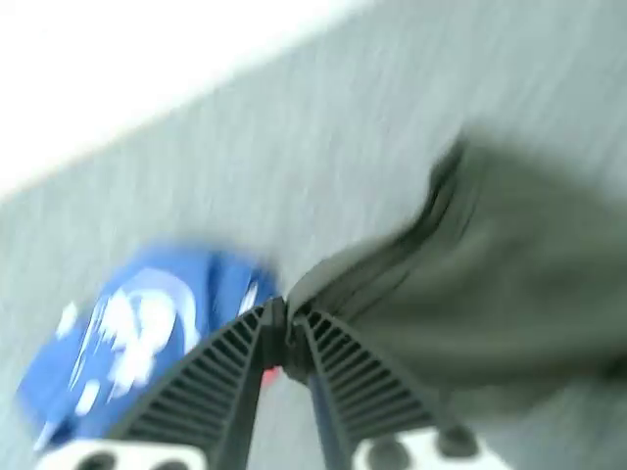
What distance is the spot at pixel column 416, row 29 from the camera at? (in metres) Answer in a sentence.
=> The spot at pixel column 416, row 29 is at a depth of 0.405m.
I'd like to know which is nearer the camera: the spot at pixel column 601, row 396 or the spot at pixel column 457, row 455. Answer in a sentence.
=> Out of the spot at pixel column 601, row 396 and the spot at pixel column 457, row 455, closest to the camera is the spot at pixel column 457, row 455.
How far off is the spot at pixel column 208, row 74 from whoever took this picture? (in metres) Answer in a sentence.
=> The depth at the spot at pixel column 208, row 74 is 0.484m.
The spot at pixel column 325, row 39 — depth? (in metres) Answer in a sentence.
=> The camera is separated from the spot at pixel column 325, row 39 by 0.439m.
